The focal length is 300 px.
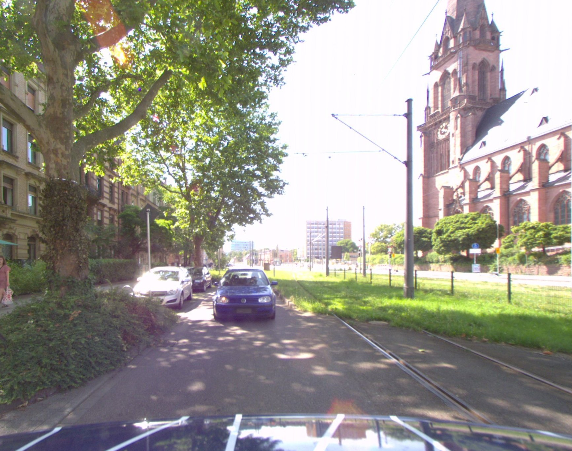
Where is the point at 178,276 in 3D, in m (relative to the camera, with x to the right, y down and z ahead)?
(-4.34, 2.02, 11.25)

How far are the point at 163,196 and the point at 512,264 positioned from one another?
4710 cm

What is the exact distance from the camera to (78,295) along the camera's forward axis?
17.4 ft

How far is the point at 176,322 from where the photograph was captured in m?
7.60

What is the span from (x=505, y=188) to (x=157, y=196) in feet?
188

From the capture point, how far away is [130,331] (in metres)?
4.86

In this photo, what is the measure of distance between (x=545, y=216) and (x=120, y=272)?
55614 millimetres

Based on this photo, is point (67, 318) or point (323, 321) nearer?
point (67, 318)

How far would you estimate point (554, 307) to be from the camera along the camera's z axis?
11.4m

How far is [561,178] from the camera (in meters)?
49.1

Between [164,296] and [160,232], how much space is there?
19.1 m

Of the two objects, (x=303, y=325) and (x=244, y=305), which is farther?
(x=303, y=325)

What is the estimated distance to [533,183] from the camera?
49830 millimetres

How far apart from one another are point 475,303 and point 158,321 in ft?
36.8

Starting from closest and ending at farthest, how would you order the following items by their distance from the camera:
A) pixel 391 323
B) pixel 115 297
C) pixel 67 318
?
pixel 67 318, pixel 115 297, pixel 391 323

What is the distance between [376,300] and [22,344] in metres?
11.3

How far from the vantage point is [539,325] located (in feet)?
26.1

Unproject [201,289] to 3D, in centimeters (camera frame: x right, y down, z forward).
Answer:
(-490, 361, 1615)

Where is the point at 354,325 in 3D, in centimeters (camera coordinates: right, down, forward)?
(170, 264, 794)

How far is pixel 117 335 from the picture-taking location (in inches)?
178

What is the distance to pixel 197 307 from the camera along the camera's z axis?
37.2 feet

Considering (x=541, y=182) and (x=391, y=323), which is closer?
(x=391, y=323)

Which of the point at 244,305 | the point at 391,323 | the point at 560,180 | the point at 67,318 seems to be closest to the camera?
the point at 67,318
